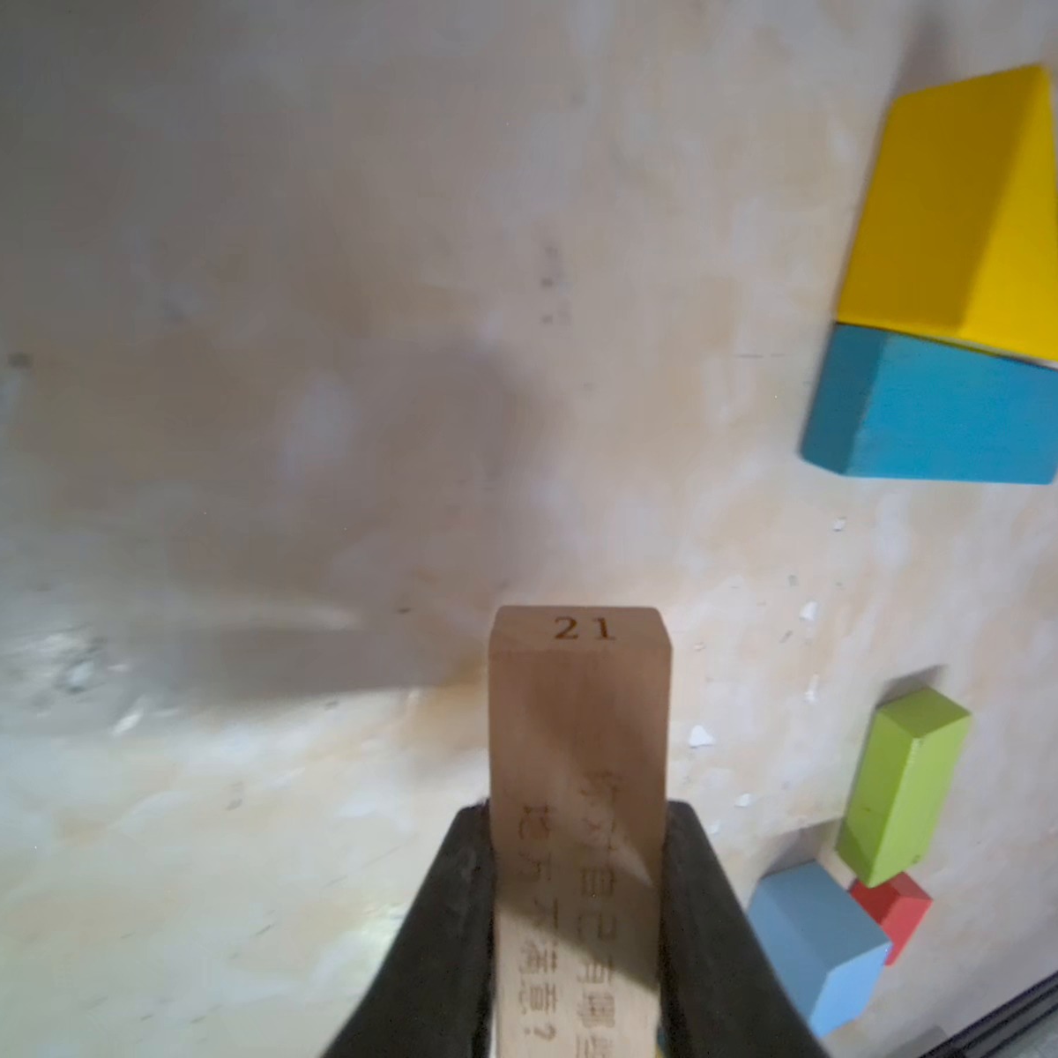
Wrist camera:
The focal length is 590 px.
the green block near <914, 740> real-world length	6.7 centimetres
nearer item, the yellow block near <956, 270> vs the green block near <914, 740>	The yellow block
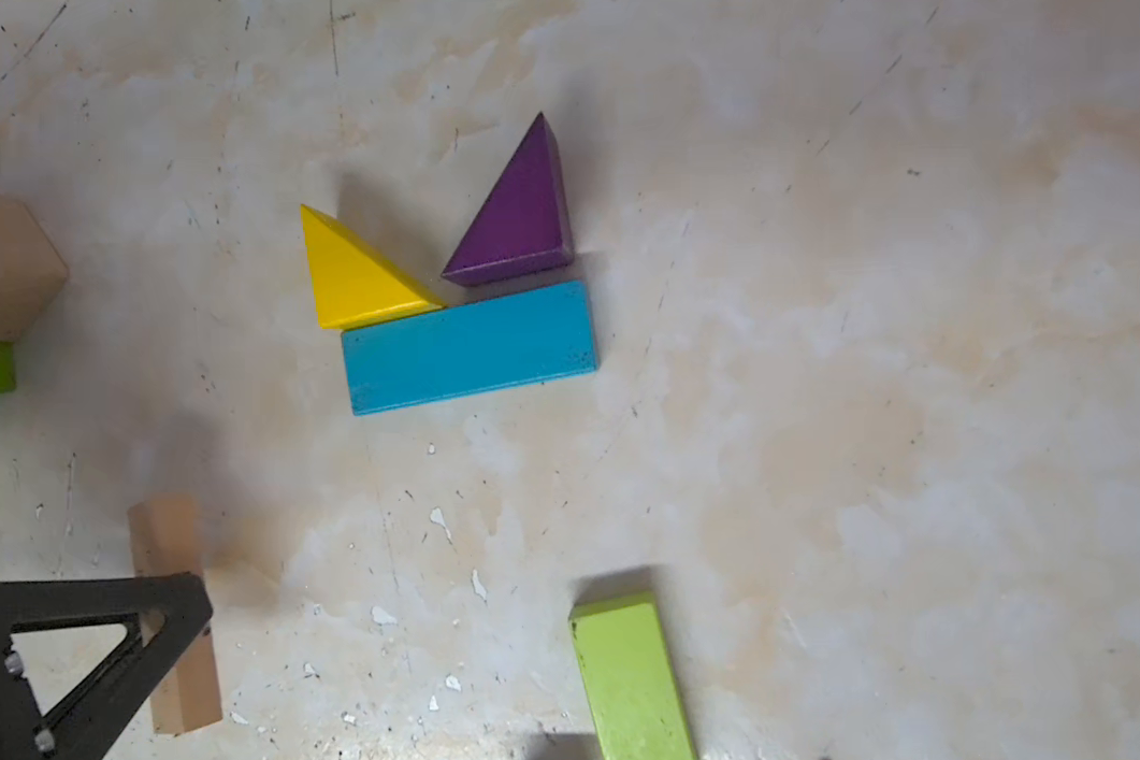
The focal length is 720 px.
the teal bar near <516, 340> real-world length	9.0 centimetres
